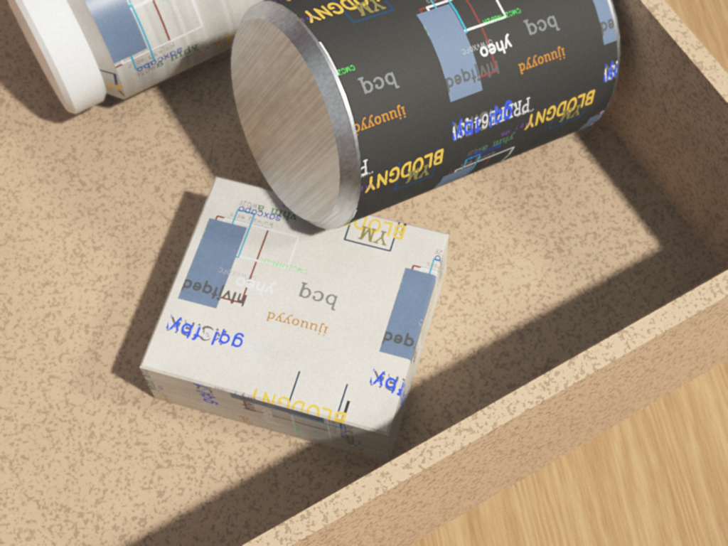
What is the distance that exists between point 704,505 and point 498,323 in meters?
0.090

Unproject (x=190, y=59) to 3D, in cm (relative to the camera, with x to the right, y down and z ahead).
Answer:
(-6.2, -7.7, 45.3)

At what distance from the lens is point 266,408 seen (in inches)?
15.66

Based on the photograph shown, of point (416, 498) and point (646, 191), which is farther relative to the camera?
point (646, 191)

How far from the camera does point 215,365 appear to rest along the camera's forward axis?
1.303 feet

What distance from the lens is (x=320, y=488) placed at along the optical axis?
409mm

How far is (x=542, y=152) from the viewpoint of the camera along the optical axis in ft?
1.516

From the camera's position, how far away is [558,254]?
17.46 inches

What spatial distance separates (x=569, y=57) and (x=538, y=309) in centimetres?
8.9

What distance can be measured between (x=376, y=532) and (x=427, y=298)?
0.262ft

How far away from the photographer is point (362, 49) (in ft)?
1.202

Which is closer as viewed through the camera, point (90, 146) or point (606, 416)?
point (606, 416)

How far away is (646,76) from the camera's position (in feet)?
1.386

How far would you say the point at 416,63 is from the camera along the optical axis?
0.372 meters

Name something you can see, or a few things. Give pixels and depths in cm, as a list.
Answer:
- box [297,320]: 40.3 cm

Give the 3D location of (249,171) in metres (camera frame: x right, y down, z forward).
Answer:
(-0.042, -0.037, 0.462)

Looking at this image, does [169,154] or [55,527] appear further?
[169,154]

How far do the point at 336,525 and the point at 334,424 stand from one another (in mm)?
59
